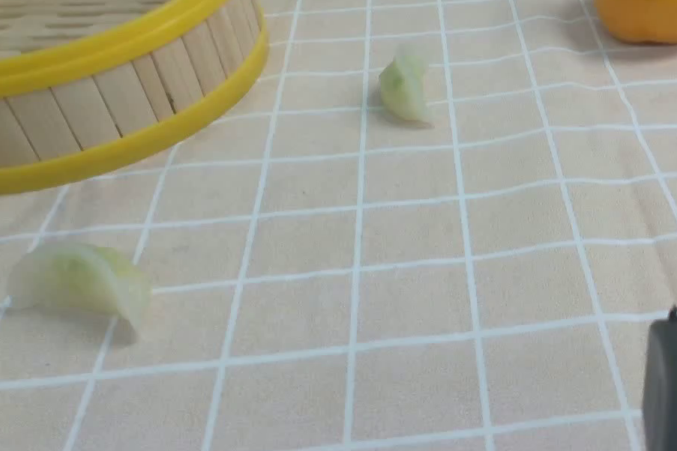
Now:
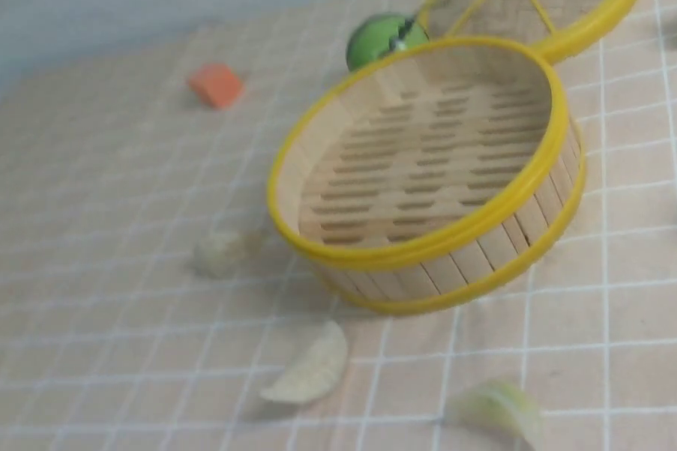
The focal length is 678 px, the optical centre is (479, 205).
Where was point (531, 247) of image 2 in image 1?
[176, 115]
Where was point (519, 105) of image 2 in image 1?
out of view
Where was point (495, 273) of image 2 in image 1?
[122, 140]
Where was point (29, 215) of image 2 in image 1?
out of view
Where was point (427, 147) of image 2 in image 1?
[66, 13]
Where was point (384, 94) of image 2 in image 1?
out of view
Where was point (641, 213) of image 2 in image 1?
[321, 96]
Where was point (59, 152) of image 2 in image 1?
out of view
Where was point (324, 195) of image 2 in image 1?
out of view
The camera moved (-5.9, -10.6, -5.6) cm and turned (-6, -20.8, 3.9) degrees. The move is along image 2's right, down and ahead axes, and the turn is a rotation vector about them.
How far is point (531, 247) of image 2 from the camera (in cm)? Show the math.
In image 1: (176, 115)
Lens distortion: small
Without the rotation = (176, 115) rotated by (6, 20.8, -3.9) degrees = (430, 64)
Parallax in y = 64 - 247 = -183 px
Pixels from centre = 64 - 205 = -141 px
Depth = (focal length * move down - pixels from centre * move ahead) / parallax = (678 * (-10.6) - (-141) * (-5.6)) / (-183) = (-7186.8 - 789.6) / (-183) = -7976.4 / (-183) = 43.6 cm
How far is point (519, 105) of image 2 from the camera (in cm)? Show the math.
In image 1: out of view, so can't triangulate
Depth: about 50.4 cm
